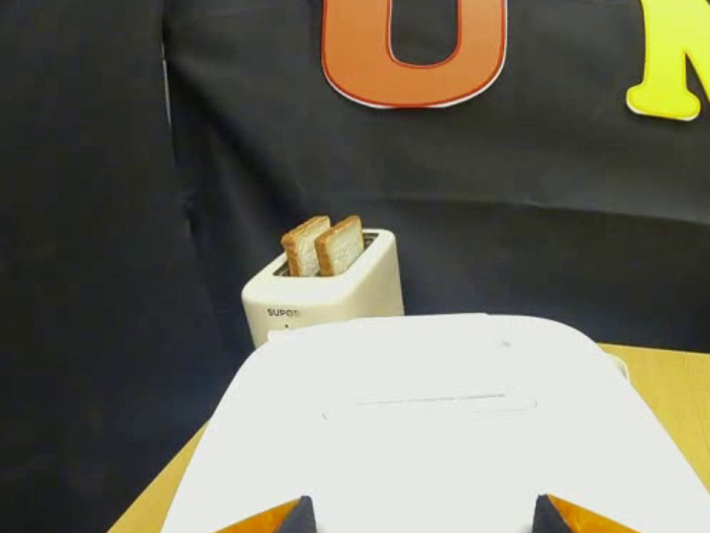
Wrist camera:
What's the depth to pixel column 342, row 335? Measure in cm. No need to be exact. 31 centimeters
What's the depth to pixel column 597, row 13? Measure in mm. 480 millimeters
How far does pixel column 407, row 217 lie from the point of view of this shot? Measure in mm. 663 millimeters
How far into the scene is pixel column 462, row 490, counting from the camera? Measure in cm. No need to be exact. 17 centimeters
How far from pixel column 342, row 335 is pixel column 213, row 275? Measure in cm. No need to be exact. 55 centimeters
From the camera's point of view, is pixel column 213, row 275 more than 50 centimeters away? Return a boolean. true
